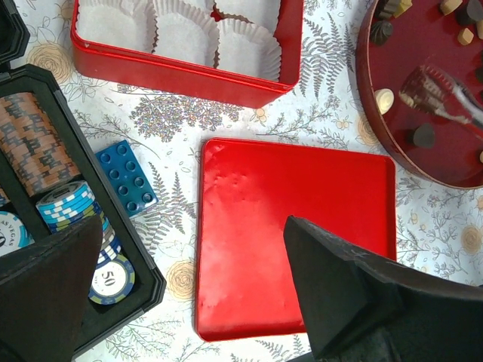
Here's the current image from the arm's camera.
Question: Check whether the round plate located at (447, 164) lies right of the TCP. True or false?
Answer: true

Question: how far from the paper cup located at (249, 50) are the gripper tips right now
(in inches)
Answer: 10.3 in

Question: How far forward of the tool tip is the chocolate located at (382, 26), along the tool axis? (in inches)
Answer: 12.4 in

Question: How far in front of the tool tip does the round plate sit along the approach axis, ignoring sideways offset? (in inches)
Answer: 8.5 in

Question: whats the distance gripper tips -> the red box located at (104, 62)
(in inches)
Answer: 7.2 in

